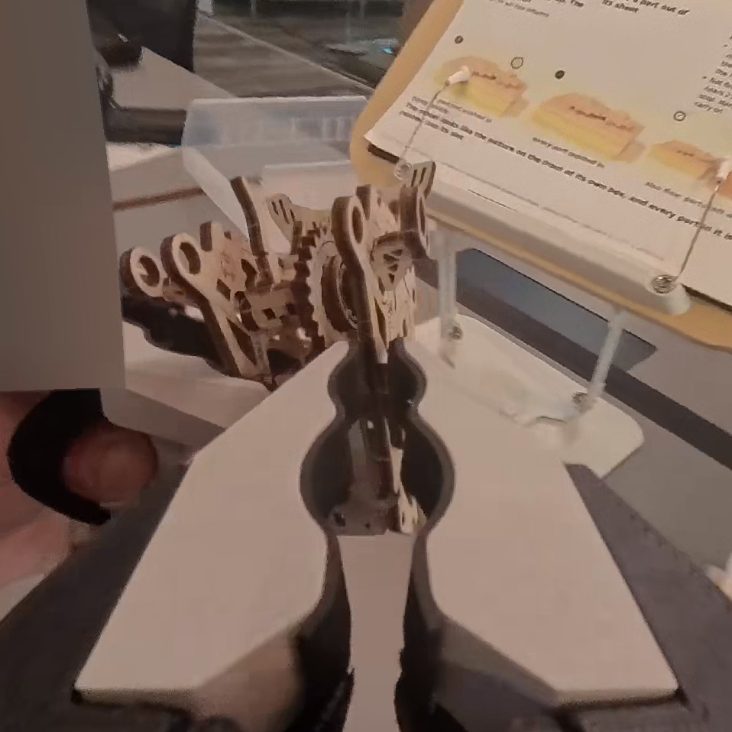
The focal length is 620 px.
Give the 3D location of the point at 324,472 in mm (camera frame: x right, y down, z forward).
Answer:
(-7, 18, 97)

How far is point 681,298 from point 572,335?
289 millimetres

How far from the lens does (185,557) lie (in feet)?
0.254

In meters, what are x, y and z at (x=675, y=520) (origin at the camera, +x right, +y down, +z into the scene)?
(0.230, 0.117, 0.443)

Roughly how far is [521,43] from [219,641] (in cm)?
48.0

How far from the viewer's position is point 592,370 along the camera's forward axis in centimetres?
58.7

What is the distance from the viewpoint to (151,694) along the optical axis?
62 mm

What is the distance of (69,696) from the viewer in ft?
0.202

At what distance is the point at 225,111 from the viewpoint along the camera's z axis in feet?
2.530

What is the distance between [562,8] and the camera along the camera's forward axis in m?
0.446

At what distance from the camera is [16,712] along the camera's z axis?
0.060 meters

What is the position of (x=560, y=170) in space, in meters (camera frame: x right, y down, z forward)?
(0.128, -0.126, 0.410)

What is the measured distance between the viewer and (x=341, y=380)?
0.116 meters

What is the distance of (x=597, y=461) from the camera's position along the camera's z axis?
0.478m
